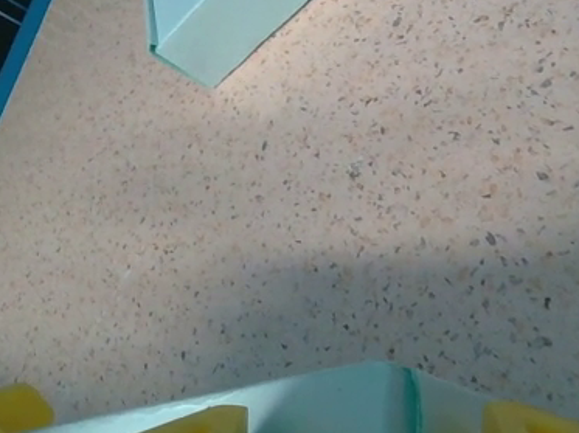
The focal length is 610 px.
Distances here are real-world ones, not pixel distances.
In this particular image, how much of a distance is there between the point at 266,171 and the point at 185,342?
0.087m

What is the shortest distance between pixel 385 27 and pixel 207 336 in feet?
0.525

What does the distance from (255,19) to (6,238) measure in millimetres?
277

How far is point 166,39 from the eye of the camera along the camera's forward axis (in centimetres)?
32.1

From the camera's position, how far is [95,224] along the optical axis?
39.1 centimetres

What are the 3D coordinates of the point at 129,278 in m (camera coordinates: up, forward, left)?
(-0.034, 0.340, 0.085)

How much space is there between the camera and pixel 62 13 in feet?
1.917

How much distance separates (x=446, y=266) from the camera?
0.204 metres

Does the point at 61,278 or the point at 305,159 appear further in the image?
the point at 61,278

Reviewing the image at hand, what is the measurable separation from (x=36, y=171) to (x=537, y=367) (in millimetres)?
421

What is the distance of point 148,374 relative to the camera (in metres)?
0.298

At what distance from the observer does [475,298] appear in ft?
0.630

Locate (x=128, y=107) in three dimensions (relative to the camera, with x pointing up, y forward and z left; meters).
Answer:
(0.072, 0.418, 0.106)

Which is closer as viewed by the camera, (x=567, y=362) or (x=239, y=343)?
(x=567, y=362)

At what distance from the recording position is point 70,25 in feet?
1.831

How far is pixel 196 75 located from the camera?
0.342m

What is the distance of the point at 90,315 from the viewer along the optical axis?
1.161 ft

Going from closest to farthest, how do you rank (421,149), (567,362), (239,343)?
(567,362)
(421,149)
(239,343)

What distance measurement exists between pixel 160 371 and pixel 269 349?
7.1cm

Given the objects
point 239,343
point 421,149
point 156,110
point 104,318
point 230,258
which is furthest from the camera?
point 156,110

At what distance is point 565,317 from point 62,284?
31.1 cm

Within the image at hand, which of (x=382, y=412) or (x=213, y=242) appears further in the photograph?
(x=213, y=242)

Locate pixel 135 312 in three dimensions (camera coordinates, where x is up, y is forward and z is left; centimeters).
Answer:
(-5.0, 32.5, 7.8)
